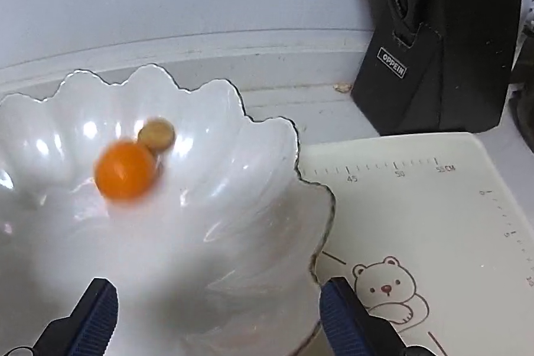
<question>In this image, is the orange near (x=125, y=170) narrower than 10 centimetres?</question>
<answer>Yep.</answer>
<question>Calculate the distance from the orange near (x=125, y=170) to the black knife block near (x=443, y=79). Report lengths in cm.</question>
<answer>Roughly 27.5 centimetres.</answer>
